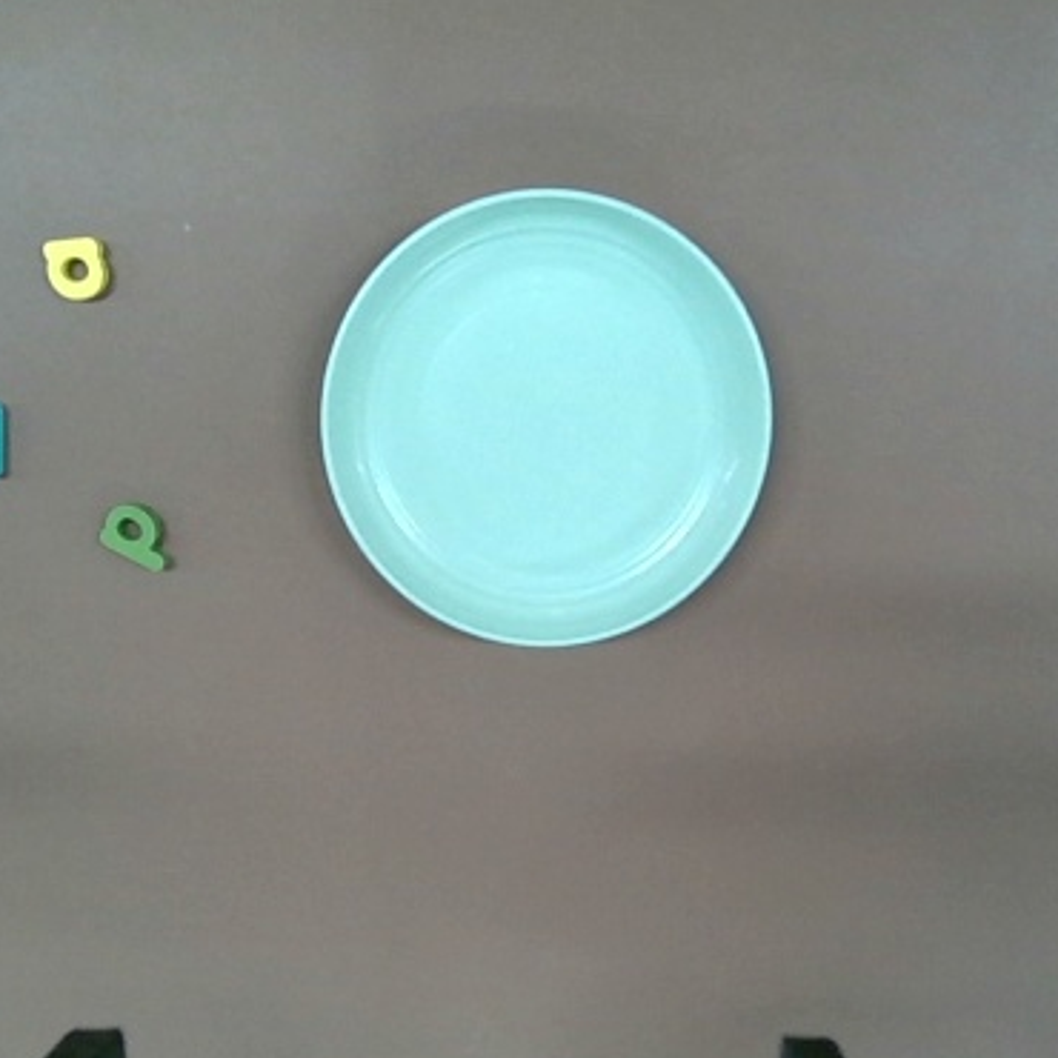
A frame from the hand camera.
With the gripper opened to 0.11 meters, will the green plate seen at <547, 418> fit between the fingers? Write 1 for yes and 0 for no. 0
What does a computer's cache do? It keeps frequently used data close at hand so it can be accessed faster.
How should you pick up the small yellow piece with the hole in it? Pinch it gently by its outer edges.
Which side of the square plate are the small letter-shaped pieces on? The plate is actually round, and the small pieces are to its left.
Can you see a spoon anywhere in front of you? No, there's no spoon.
